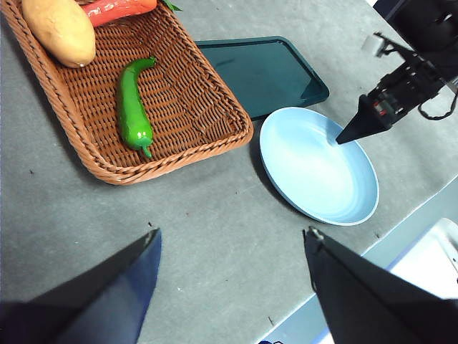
Give the horizontal offset in the image from the fingertips to the brown wicker basket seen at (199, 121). Measure in m. A rough figure will do.
=> Left: 0.04 m.
Which way should you move, and how far in each direction, so you point directly at the glossy pepper seen at (134, 123)? Measure in m. A rough figure will do.
=> Left: 0.10 m, then up: 0.00 m.
If the end effector travels 0.5 m straight along where it's pointed, does it stop short of the potato?
=> No.
